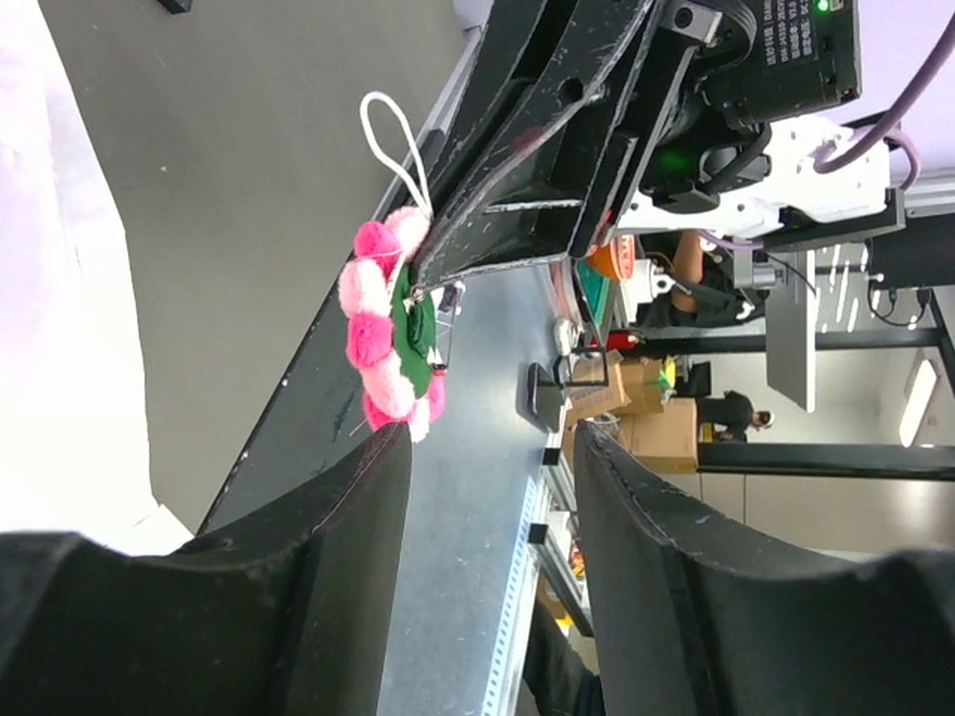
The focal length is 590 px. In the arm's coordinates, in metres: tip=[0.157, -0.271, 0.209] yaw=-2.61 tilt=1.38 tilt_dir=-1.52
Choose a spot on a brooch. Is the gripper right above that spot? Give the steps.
Brooch: at (391, 340)
Spot straight below the gripper: (40, 443)
Offset right in the image ~ -0.006 m (measured in the arm's xy plane; from this camera angle, the point appears right of the landing spot)
Offset up in the image ~ 0.026 m
Image right, in the arm's axes = (cos(yaw), sin(yaw)) = (cos(-2.61), sin(-2.61)) = (-0.862, -0.507)
Image up, in the arm's axes = (-sin(yaw), cos(yaw)) = (0.507, -0.862)
Move = offset right * image right + offset up * image up = -0.006 * (-0.862, -0.507) + 0.026 * (0.507, -0.862) = (0.018, -0.019) m
Goal = tip + move = (0.157, -0.271) + (0.018, -0.019) = (0.175, -0.290) m
Distance to move = sqrt(0.018**2 + (-0.019)**2) = 0.026 m
Lined up (within 0.02 m)? 0.026 >= 0.02, so no
